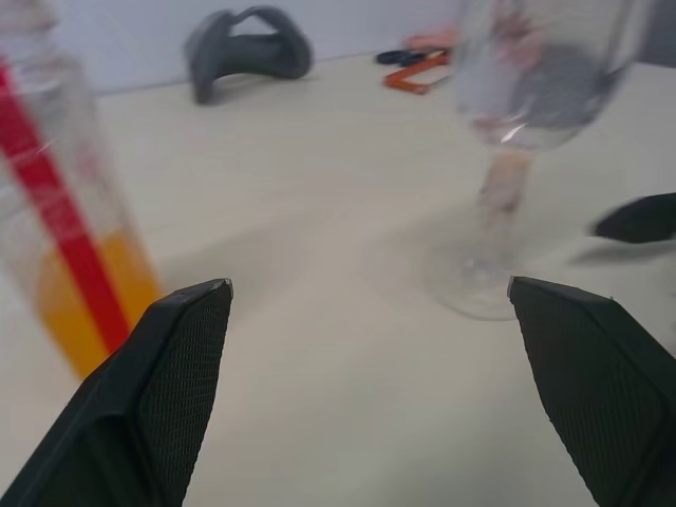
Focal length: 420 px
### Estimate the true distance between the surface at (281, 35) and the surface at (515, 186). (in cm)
Somewhere around 43.6 centimetres.

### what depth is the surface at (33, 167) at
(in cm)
About 13.1 centimetres from the camera.

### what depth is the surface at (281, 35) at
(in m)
Approximately 0.537 metres.

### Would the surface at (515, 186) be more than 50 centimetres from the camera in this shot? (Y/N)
N.

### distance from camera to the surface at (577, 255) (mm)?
Somewhere near 261 millimetres.

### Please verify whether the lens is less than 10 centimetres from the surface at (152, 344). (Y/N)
Y.

